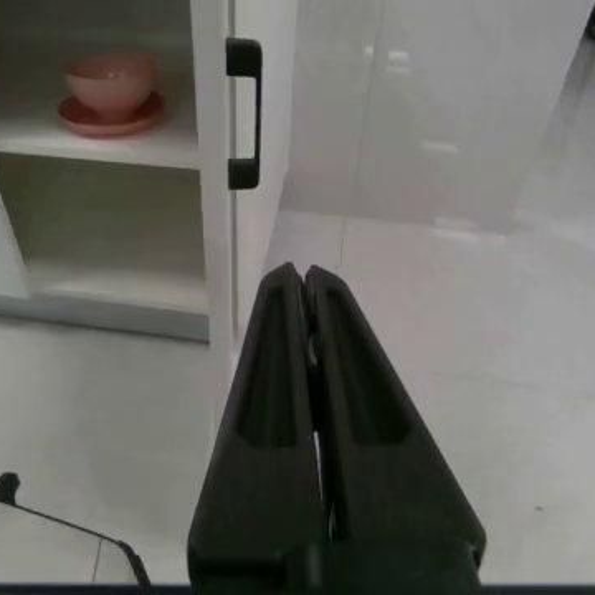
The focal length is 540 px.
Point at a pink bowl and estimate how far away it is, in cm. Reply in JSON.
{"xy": [113, 75], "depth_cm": 83.2}
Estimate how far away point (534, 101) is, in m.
1.172
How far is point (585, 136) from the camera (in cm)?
168.7
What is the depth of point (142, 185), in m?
1.163
